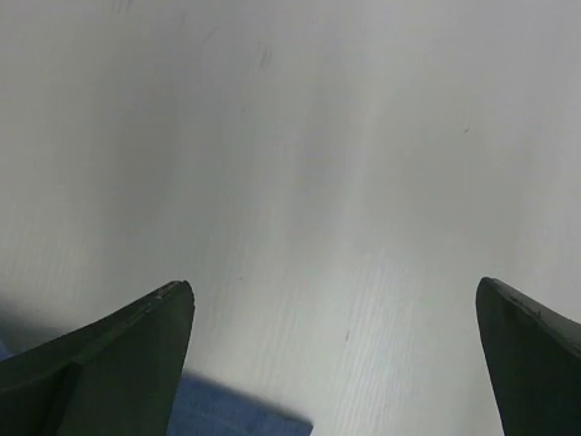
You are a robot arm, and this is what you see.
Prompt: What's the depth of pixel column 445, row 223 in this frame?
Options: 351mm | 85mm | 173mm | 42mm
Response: 351mm

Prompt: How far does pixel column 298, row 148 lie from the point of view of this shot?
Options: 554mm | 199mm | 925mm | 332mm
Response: 332mm

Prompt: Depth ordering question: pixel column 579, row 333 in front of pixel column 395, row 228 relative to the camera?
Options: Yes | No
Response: Yes

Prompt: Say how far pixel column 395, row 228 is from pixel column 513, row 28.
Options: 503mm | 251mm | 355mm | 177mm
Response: 177mm

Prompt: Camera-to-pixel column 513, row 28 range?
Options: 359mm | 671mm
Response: 359mm

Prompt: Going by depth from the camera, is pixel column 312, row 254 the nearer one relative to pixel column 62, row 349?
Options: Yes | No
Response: No

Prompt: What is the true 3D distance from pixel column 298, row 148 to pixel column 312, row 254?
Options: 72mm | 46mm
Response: 72mm

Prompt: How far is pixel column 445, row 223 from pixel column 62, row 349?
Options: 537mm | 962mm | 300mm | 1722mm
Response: 300mm

